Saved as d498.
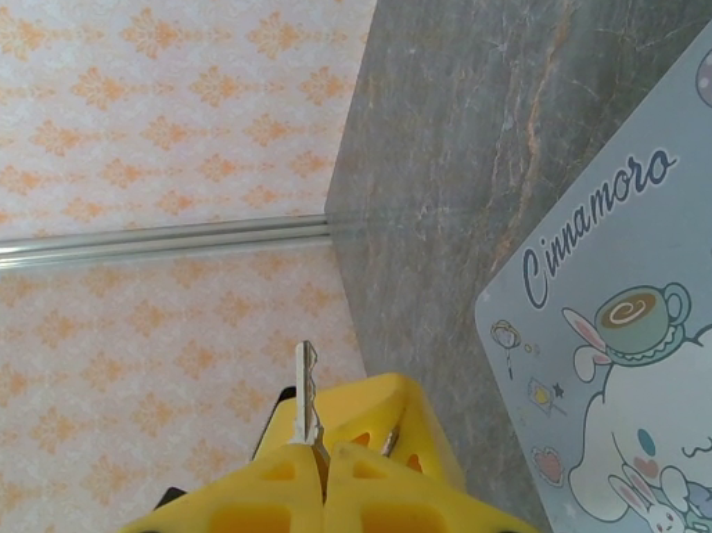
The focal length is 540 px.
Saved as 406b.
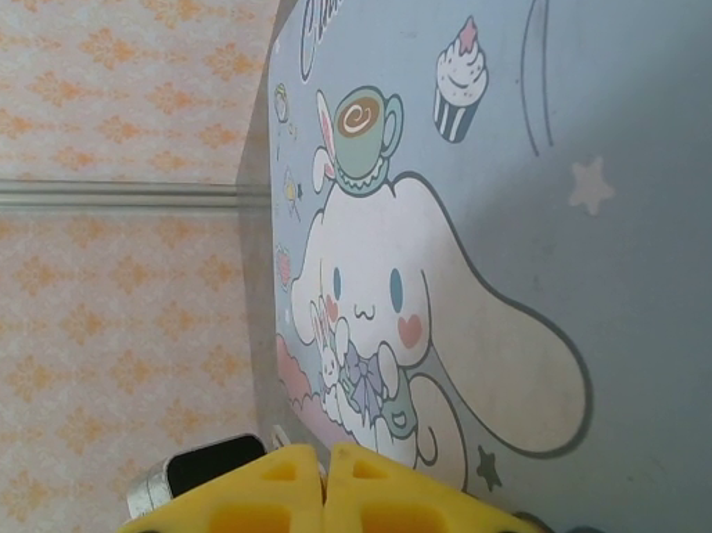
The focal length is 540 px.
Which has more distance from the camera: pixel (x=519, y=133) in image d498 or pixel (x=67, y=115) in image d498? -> Pixel (x=67, y=115) in image d498.
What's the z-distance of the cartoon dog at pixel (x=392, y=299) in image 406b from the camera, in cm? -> 10.7 cm.
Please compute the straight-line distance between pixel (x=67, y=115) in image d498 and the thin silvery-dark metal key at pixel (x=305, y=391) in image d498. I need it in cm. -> 60.5 cm.
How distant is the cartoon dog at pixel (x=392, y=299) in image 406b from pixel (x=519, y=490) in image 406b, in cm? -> 4.3 cm.
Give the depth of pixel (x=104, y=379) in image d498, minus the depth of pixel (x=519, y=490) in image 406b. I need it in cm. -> 64.1 cm.
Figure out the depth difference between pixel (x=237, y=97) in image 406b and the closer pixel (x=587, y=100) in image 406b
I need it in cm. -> 58.3 cm.
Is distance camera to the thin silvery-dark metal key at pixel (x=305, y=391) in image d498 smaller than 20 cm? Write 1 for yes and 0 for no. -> 1
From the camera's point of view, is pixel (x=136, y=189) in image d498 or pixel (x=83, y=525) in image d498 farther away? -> Pixel (x=136, y=189) in image d498.
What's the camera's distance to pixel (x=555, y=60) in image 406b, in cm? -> 6.7 cm.
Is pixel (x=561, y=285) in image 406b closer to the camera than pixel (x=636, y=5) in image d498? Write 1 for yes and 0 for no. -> 1
